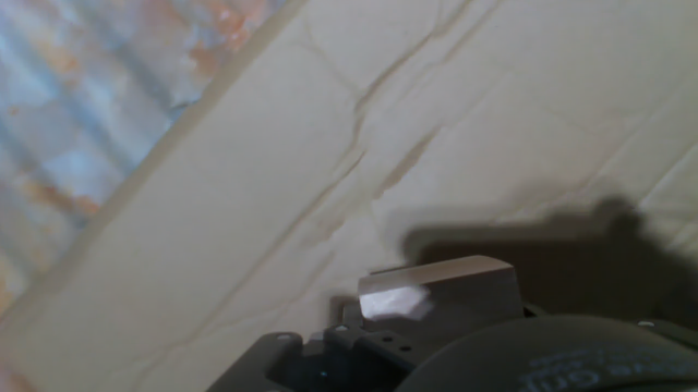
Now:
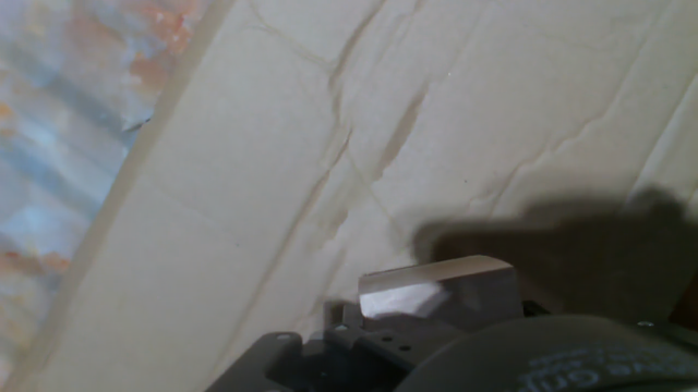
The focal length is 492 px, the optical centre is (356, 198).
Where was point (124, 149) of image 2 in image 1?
[168, 122]
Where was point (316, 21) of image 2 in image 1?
[357, 52]
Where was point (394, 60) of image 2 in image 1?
[415, 100]
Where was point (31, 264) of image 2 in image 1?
[64, 200]
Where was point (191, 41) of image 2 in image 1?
[246, 43]
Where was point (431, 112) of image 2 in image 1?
[436, 152]
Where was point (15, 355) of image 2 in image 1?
[32, 275]
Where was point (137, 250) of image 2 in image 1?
[159, 211]
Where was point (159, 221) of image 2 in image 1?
[184, 190]
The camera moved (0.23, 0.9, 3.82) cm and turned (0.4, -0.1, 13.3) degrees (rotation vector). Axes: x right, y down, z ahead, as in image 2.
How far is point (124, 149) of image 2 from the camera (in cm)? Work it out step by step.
Same point in image 1: (168, 122)
Lens distortion: small
With the camera's turn undone = (168, 122) rotated by (-0.4, 0.1, -13.3) degrees = (157, 171)
Disparity in x = 157 - 124 = 33 px
Pixels from centre = 157 - 356 = -199 px
Depth = (focal length * move right - pixels from centre * move ahead) / disparity = (492 * 0.23 - (-199) * 3.82) / 33 = (113.16 - (-760.18)) / 33 = 873.34 / 33 = 26.5 cm
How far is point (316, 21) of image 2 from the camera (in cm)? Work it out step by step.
Same point in image 1: (357, 52)
Lens distortion: small
With the camera's turn undone = (357, 52) rotated by (-0.4, 0.1, -13.3) degrees = (325, 59)
Disparity in y = 59 - 21 = 38 px
Pixels from centre = 59 - 198 = -139 px
Depth = (focal length * move down - pixels from centre * move ahead) / disparity = (492 * 0.9 - (-139) * 3.82) / 38 = (442.8 - (-530.98)) / 38 = 973.78 / 38 = 25.6 cm
